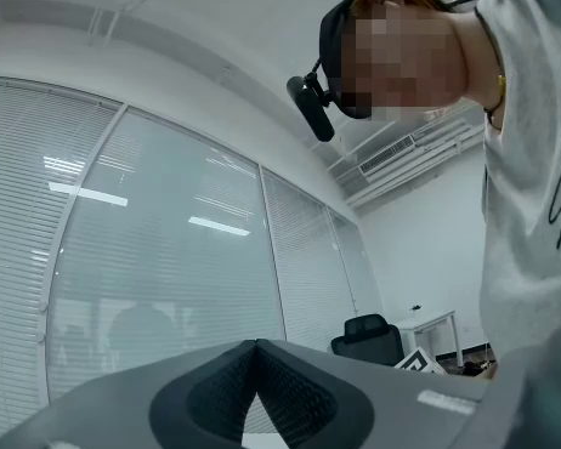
Q: I'd like the distance from the camera to pixel (113, 341).
A: 15 inches
Q: Of pixel (329, 251) and pixel (226, 158), which lies nearer to the camera?
A: pixel (226, 158)
Q: At what distance from the camera does pixel (113, 259) appear?
A: 20 inches
Q: Which has the larger depth value, pixel (301, 312) or pixel (336, 187)?
A: pixel (336, 187)
Q: Give the 3D distance separating pixel (113, 259) and pixel (336, 187).
A: 123 inches
Q: Tell me the distance from the viewpoint to pixel (279, 319).
A: 37 inches
